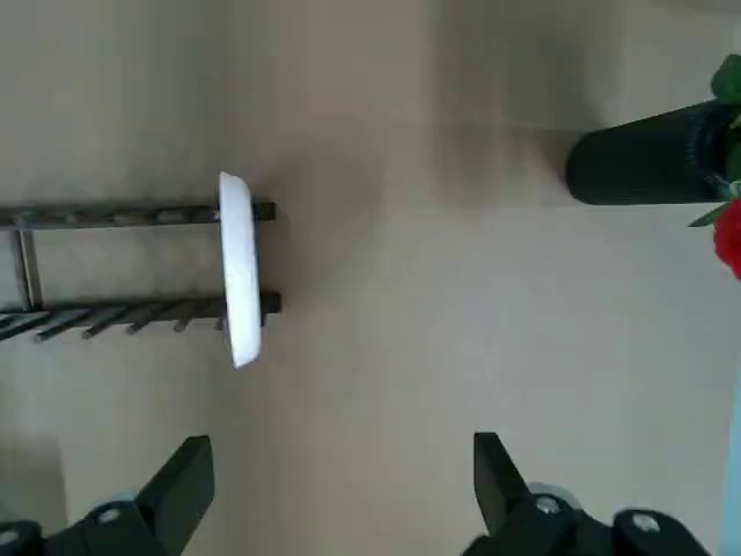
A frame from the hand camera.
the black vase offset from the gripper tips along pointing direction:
11.3 inches
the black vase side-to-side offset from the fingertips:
11.3 inches right
